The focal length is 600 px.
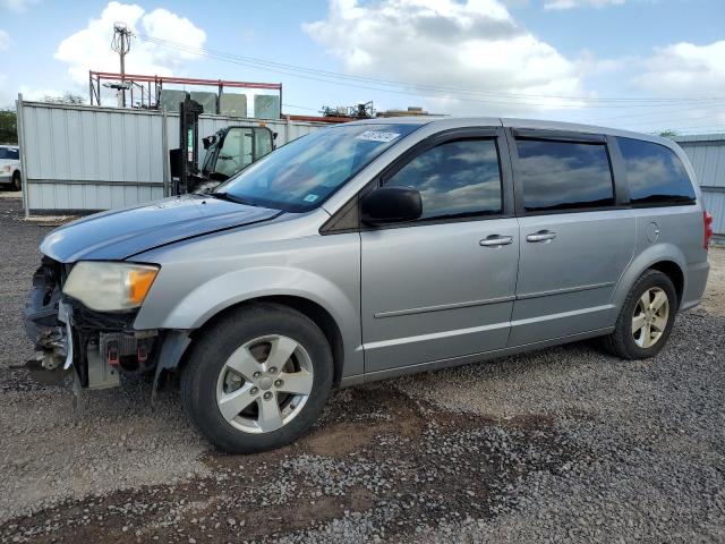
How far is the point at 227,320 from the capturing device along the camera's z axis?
289 cm

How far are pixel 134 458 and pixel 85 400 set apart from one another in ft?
2.70

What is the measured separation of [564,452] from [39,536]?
250 centimetres

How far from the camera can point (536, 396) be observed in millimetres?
3998

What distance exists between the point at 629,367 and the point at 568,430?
1.45m

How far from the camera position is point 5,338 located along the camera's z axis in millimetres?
4707

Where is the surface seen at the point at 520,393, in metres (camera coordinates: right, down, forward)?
(1.06, 0.81, 4.02)

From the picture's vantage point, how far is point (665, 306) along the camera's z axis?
485 centimetres

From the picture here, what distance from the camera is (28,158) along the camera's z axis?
13.5 m

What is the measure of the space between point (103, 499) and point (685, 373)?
13.3 feet

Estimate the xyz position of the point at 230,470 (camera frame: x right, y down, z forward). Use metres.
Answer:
(-0.64, 0.96, 2.91)

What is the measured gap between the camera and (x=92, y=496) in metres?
2.65

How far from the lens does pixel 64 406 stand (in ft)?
11.6

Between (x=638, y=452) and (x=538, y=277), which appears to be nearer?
(x=638, y=452)

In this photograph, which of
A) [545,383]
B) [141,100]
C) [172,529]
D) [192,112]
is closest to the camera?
[172,529]

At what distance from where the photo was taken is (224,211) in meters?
3.33

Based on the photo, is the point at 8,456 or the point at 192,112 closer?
the point at 8,456

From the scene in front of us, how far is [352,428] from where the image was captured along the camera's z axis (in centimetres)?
340

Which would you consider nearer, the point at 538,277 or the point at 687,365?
the point at 538,277

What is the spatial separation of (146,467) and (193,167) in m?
10.6

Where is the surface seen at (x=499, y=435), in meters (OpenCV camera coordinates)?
(0.77, 0.92, 3.38)

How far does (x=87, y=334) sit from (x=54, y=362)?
0.24 m

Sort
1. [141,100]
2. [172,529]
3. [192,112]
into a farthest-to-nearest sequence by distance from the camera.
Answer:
[141,100]
[192,112]
[172,529]
